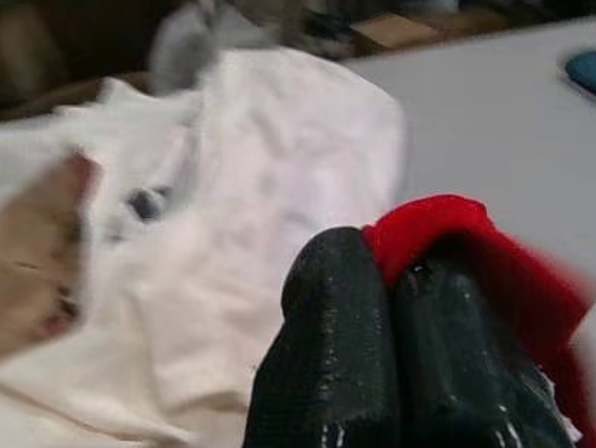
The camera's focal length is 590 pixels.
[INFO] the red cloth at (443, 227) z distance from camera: 8.2 cm.
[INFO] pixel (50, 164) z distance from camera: 36.2 cm.
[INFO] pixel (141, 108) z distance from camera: 68.0 cm.
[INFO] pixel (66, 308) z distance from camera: 31.7 cm.
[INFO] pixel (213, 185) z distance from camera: 45.5 cm.
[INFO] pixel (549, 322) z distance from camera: 8.3 cm.
